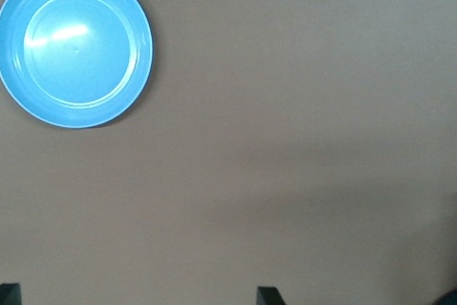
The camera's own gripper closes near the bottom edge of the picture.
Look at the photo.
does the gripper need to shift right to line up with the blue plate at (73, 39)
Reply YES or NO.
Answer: NO
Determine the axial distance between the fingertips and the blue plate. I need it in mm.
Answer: 372 mm
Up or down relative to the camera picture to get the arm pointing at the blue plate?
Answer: up
